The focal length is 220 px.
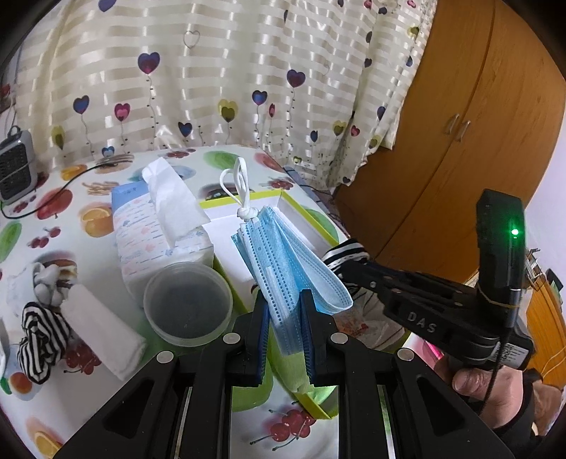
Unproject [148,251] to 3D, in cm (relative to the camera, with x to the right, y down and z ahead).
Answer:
(-10.9, 1.0, 15.4)

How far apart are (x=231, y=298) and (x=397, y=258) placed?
37.99 inches

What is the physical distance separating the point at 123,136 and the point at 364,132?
33.68 inches

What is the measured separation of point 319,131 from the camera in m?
0.765

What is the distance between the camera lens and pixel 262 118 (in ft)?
1.949

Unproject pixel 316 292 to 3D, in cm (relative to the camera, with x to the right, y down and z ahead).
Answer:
(1.9, 2.9, 11.9)

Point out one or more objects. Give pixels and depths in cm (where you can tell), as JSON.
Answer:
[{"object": "clear plastic tub", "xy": [188, 304]}, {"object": "tissue pack", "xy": [159, 230], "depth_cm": 16.7}, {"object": "wooden wardrobe", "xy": [460, 141]}, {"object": "small heater", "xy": [14, 170]}, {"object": "rolled white cloth", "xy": [103, 332]}]

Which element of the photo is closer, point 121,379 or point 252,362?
point 252,362

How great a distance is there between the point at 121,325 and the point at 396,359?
20.0 centimetres

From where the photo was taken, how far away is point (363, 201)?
1.007m

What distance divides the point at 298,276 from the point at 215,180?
1.029 feet

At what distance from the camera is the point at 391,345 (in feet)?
0.647

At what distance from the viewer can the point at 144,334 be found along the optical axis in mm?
161

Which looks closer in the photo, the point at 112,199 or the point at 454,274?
the point at 112,199

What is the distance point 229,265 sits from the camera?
0.249m

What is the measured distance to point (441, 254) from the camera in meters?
0.739

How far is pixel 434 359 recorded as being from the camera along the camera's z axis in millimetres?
220

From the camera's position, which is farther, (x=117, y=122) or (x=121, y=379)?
(x=117, y=122)
